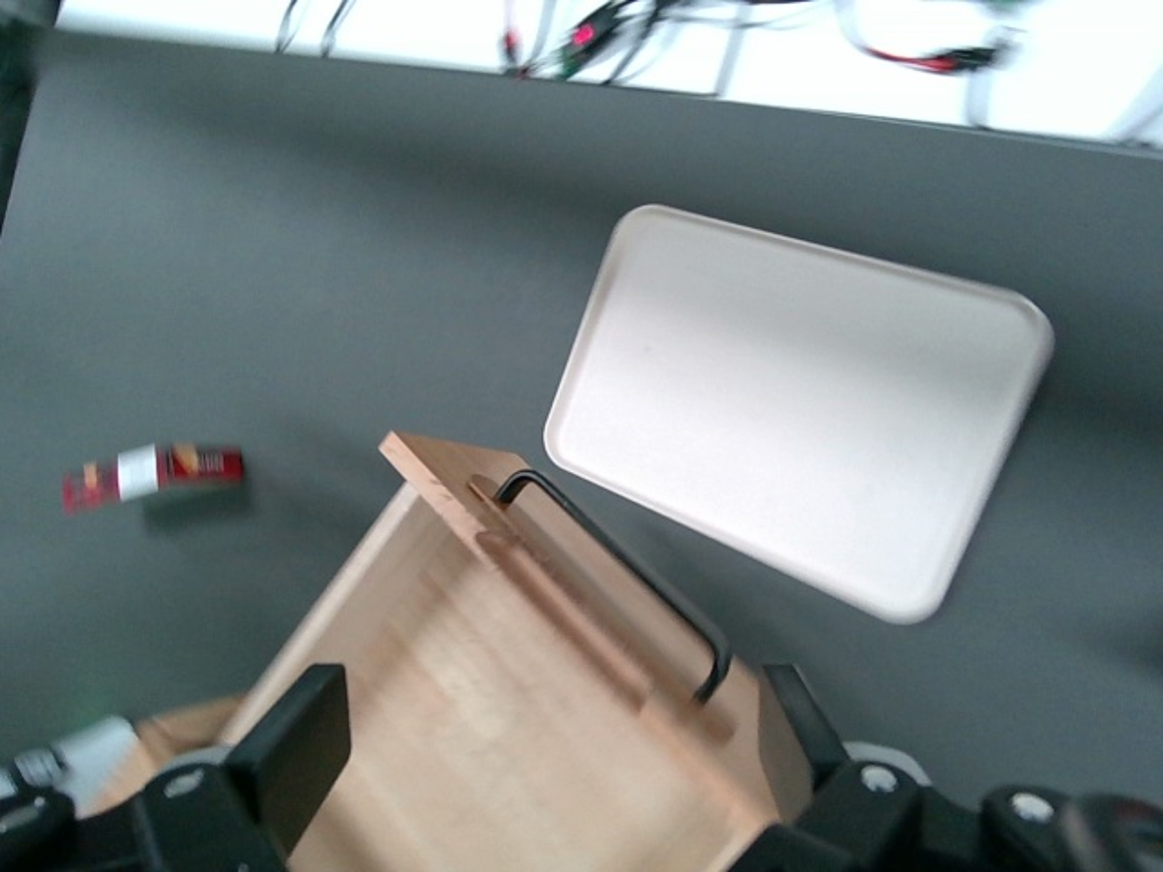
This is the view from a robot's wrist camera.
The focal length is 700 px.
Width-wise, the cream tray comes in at 27.1 cm.
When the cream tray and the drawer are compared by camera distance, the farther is the cream tray.
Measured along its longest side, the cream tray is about 38.4 cm.
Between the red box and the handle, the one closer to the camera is the handle.
